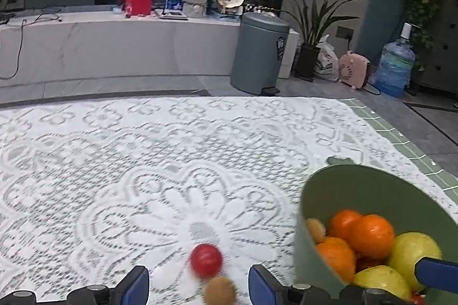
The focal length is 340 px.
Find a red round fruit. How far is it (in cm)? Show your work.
Position in the image: (205, 258)
Edges: (194, 248), (218, 272)
Size in the image = sqrt((218 - 194)^2 + (272 - 248)^2) = 34 px
Physical size: about 3.0 cm
Distance = focal length * physical size / size in the image = 340 * 3.0 / 34 = 30.0 cm
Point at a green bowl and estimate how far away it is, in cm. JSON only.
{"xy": [361, 189], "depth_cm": 34.3}
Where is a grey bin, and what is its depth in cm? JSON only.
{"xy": [263, 35], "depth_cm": 151.4}
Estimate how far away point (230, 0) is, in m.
1.72
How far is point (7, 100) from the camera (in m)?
1.37
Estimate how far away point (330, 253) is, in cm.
25.9
